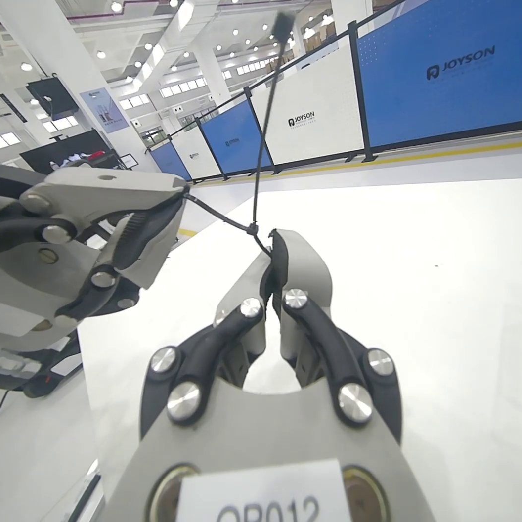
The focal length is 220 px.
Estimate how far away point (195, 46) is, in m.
4.849
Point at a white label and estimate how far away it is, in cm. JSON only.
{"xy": [307, 492], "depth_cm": 4.2}
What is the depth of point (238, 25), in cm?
485.8
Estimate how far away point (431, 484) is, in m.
0.140
